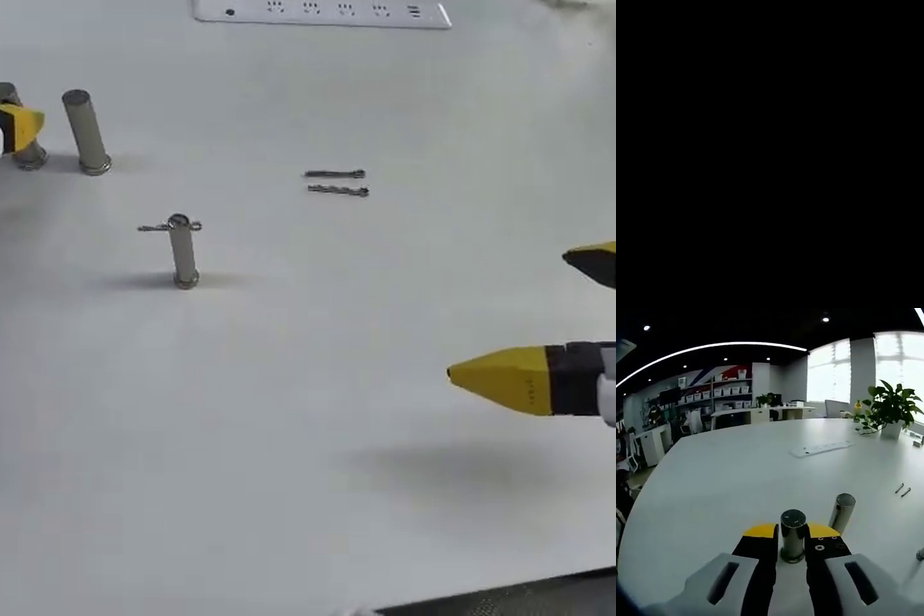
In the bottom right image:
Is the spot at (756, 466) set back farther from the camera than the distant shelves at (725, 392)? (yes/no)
No.
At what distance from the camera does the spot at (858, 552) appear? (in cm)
Roughly 10 centimetres from the viewpoint.
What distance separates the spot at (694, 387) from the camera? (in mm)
4003 millimetres, roughly.
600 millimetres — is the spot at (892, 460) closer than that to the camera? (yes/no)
Yes.
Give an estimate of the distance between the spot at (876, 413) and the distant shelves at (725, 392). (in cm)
Best guess: 497 centimetres.
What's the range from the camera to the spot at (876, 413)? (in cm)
The camera is 56 centimetres from the spot at (876, 413).
